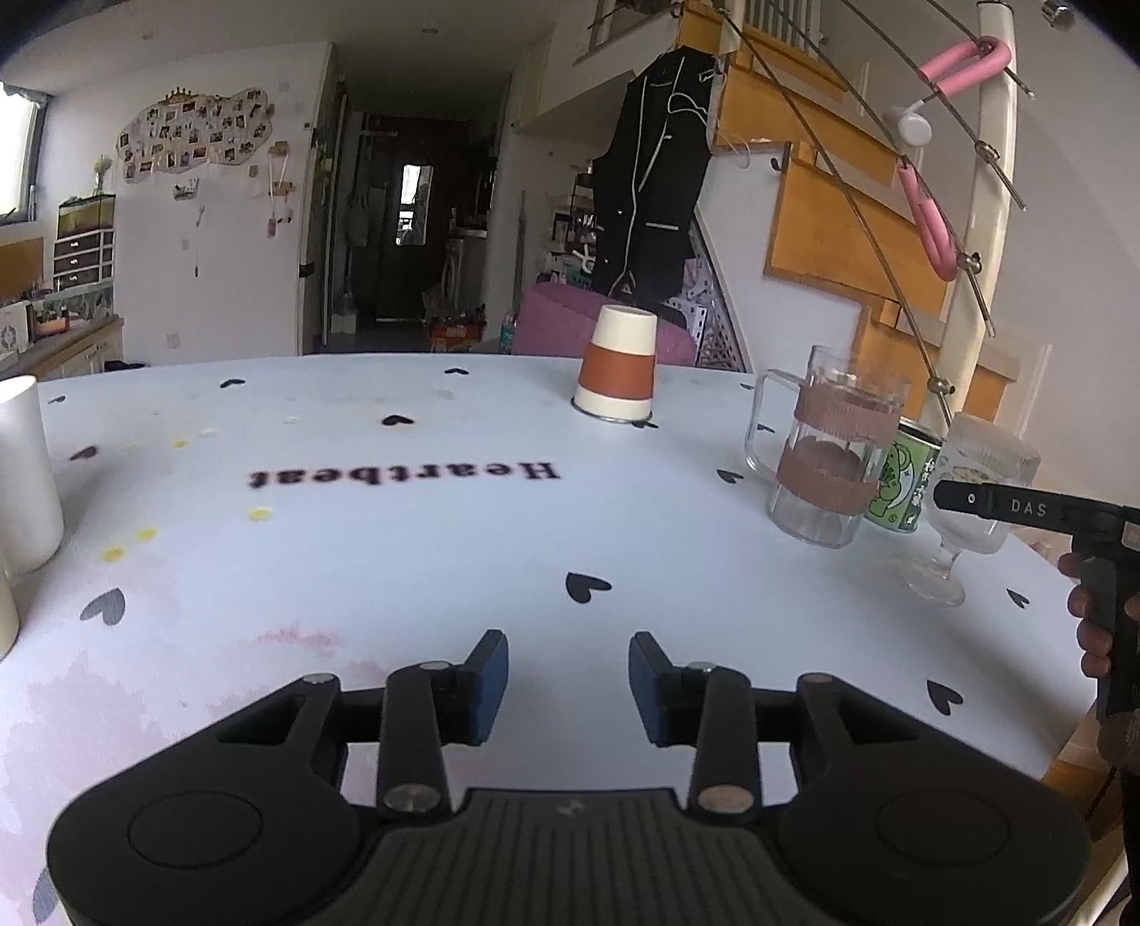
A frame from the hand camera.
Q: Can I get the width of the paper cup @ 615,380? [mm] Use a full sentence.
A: A gripper closing on the paper cup @ 615,380 needs an opening of about 68 millimetres.
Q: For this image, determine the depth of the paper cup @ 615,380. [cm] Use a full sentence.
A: From where the picture was taken, the paper cup @ 615,380 is about 48.5 centimetres away.
